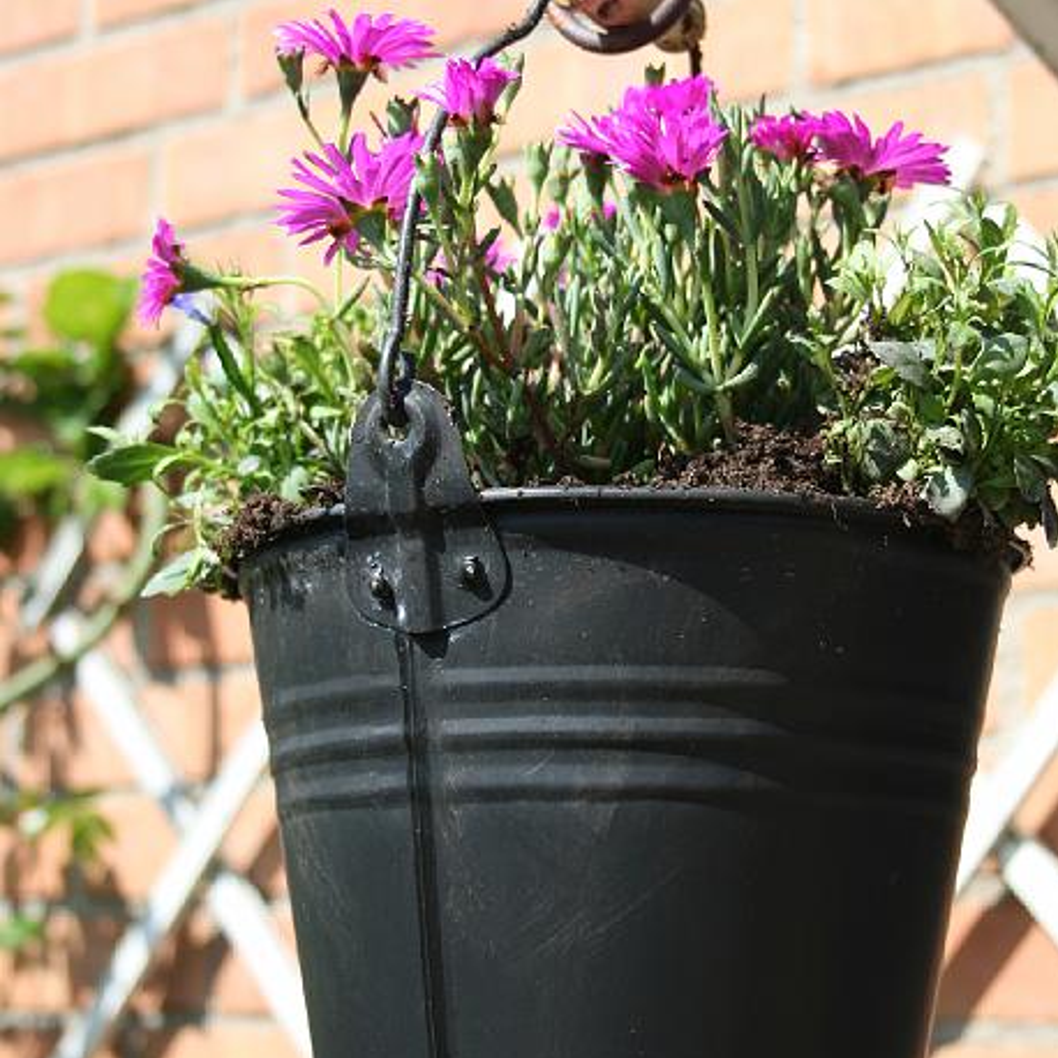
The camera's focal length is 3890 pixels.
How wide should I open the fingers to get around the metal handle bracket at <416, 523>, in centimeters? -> Close to 4.0 cm.
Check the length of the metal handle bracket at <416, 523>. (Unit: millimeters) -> Looks like 71 mm.
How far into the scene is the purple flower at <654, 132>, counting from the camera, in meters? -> I'd estimate 1.163 m.
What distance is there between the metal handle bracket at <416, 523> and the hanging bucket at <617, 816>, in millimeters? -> Roughly 102 mm.
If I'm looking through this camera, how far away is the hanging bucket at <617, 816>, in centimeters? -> Estimated at 111.5 cm.
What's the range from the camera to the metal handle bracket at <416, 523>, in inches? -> It's 44.2 in away.
